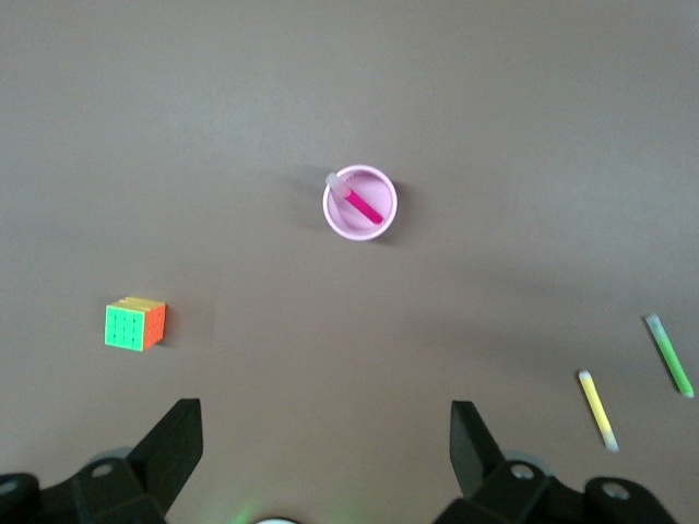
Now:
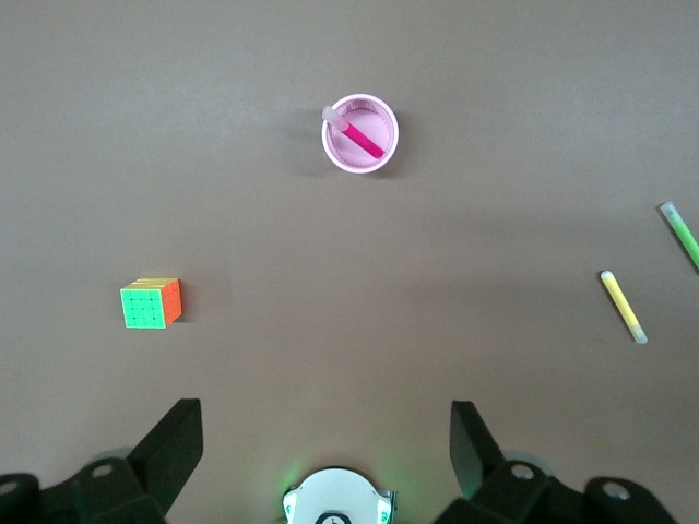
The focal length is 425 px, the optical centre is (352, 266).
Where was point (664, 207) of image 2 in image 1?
[650, 319]
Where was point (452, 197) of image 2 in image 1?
[443, 272]
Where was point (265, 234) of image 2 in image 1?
[257, 276]
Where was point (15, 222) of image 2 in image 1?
[22, 222]
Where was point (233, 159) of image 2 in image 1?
[238, 201]
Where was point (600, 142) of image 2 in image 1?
[594, 245]
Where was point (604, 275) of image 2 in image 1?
[582, 375]
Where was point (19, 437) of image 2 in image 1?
out of view
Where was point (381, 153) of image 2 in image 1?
[380, 220]
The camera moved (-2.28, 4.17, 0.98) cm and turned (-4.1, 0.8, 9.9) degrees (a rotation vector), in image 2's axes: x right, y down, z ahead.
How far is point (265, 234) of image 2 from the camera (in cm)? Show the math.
In image 1: (257, 276)
Lens distortion: small
Without the rotation = (257, 276) rotated by (4.1, -0.8, -9.9) degrees = (251, 262)
Shift in y = 262 - 234 = 28 px
Pixels from centre = 262 - 266 = -4 px
Depth = (focal length · move down - pixels from centre · move ahead) / shift = (425 · 4.17 - (-4) · 0.98) / 28 = (1772.25 - (-3.92)) / 28 = 1776.17 / 28 = 63.4 cm
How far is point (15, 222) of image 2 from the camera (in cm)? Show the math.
In image 1: (22, 222)
Lens distortion: small
Without the rotation = (22, 222) rotated by (4.1, -0.8, -9.9) degrees = (5, 250)
Shift in y = 250 - 222 = 28 px
Pixels from centre = 250 - 266 = -16 px
Depth = (focal length · move down - pixels from centre · move ahead) / shift = (425 · 4.17 - (-16) · 0.98) / 28 = (1772.25 - (-15.68)) / 28 = 1787.93 / 28 = 63.9 cm
